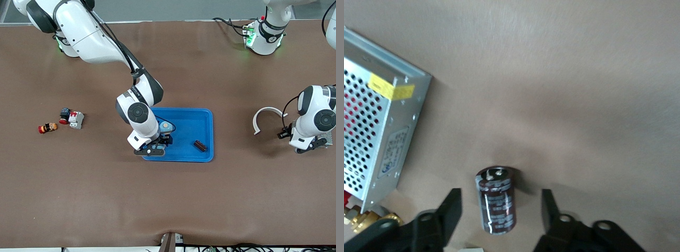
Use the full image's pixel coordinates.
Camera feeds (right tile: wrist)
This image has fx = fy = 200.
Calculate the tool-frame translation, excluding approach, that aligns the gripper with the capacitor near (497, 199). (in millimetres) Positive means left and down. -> [2, -12]
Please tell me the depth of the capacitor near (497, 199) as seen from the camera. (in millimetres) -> 148
